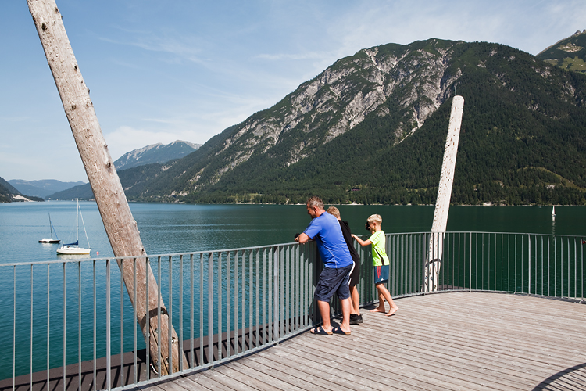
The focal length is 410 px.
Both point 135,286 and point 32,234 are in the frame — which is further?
point 32,234

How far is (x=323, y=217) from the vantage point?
4.95m

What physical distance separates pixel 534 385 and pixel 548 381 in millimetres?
217

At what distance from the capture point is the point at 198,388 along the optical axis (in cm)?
366

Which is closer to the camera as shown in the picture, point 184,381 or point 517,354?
point 184,381

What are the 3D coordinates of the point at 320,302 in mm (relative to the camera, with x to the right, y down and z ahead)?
(346, 1331, 5055)

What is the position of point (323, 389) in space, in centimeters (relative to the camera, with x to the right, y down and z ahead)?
(27, 172, 360)

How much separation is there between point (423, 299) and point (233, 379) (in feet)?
15.3

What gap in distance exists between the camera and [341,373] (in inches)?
156

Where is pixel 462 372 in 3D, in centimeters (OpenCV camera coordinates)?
(167, 175, 401)

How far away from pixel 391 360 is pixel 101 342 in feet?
42.2

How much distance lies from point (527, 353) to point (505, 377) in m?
0.94

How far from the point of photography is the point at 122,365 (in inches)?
146

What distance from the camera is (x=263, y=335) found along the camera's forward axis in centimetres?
482

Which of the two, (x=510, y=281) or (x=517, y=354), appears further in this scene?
(x=510, y=281)

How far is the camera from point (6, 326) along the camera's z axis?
15594 millimetres

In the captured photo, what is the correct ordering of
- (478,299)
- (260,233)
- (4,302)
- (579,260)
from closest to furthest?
(478,299)
(4,302)
(579,260)
(260,233)

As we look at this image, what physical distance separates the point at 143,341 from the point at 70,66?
1260 centimetres

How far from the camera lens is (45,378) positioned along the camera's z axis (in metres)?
4.45

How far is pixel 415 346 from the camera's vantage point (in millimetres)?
4773

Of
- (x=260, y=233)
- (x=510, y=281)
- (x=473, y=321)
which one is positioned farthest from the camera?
(x=260, y=233)

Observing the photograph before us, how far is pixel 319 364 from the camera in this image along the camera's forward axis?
166 inches

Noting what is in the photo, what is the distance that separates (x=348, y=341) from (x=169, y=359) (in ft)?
6.89
